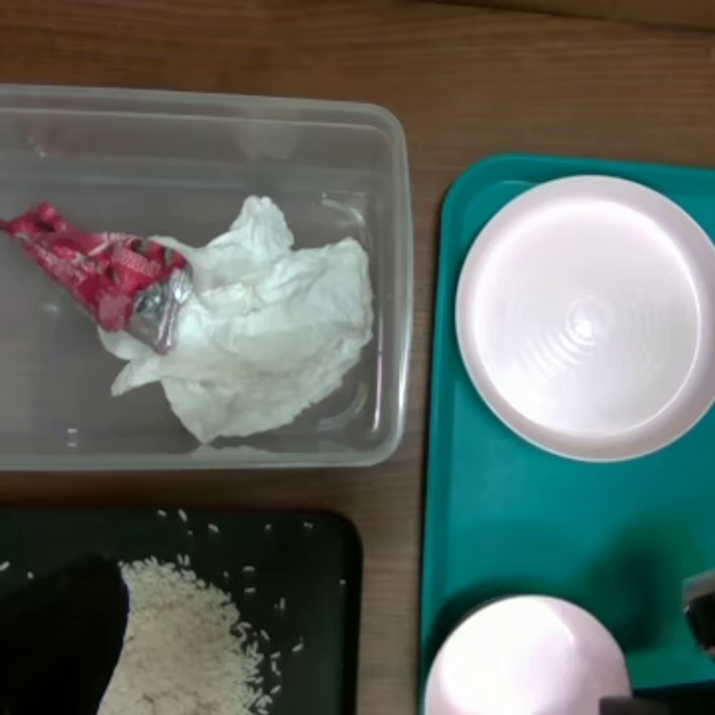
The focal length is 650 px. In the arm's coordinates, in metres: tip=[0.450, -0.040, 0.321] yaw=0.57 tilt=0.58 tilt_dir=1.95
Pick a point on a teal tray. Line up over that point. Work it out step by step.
Teal tray: at (590, 535)
Going straight down, the gripper lands at: (374, 468)
Gap right in the image ≈ 0.142 m
Gap up in the image ≈ -0.043 m
Image right, in the arm's axes = (cos(yaw), sin(yaw)) = (cos(0.57), sin(0.57)) = (0.842, 0.540)
Image up, in the arm's axes = (-sin(yaw), cos(yaw)) = (-0.540, 0.842)
Move = gap right * image right + gap up * image up = 0.142 * (0.842, 0.540) + (-0.043) * (-0.540, 0.842) = (0.143, 0.040) m
New position = tip + move = (0.450, -0.040) + (0.143, 0.040) = (0.593, 0.000) m
Length of the move = sqrt(0.143^2 + 0.040^2) = 0.148 m
Lined up to begin with (within 0.02 m)? 0.148 >= 0.02, so no
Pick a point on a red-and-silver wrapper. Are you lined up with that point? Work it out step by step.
Red-and-silver wrapper: at (124, 275)
Going straight down, the gripper lands at: (374, 468)
Gap right in the image ≈ -0.141 m
Gap up in the image ≈ 0.107 m
Image right, in the arm's axes = (cos(yaw), sin(yaw)) = (cos(0.57), sin(0.57)) = (0.842, 0.540)
Image up, in the arm's axes = (-sin(yaw), cos(yaw)) = (-0.540, 0.842)
Move = gap right * image right + gap up * image up = -0.141 * (0.842, 0.540) + 0.107 * (-0.540, 0.842) = (-0.177, 0.014) m
New position = tip + move = (0.450, -0.040) + (-0.177, 0.014) = (0.273, -0.026) m
Length of the move = sqrt((-0.177)^2 + 0.014^2) = 0.178 m
Lined up (within 0.02 m)? 0.178 >= 0.02, so no
